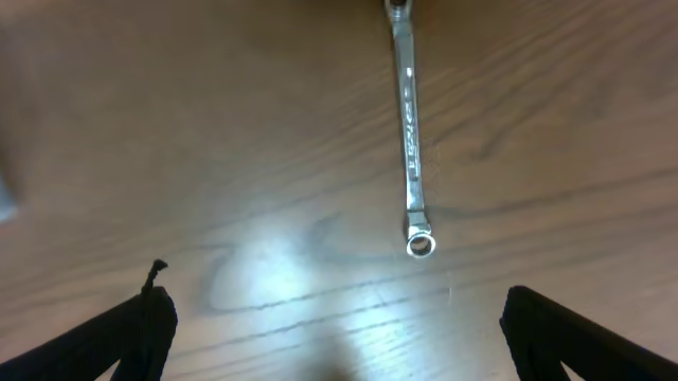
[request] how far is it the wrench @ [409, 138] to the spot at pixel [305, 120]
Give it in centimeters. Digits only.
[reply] 6.6
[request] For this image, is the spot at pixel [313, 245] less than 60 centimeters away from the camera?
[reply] yep
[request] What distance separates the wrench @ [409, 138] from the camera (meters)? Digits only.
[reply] 0.215
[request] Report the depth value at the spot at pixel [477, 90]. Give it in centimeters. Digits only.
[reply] 20.9
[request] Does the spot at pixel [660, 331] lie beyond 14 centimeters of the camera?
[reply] yep
